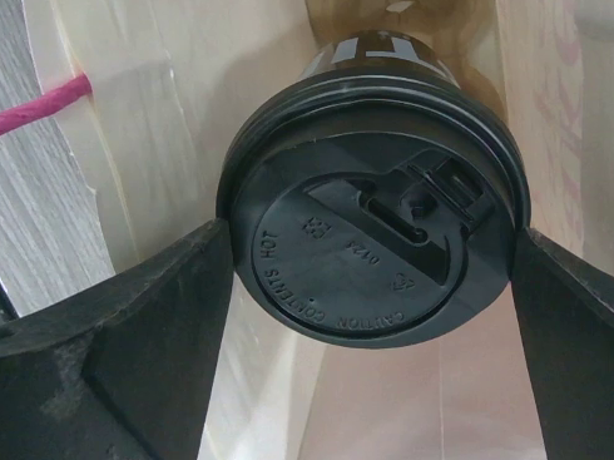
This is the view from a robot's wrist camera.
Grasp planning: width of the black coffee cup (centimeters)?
8 centimetres
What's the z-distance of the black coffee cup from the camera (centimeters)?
14 centimetres
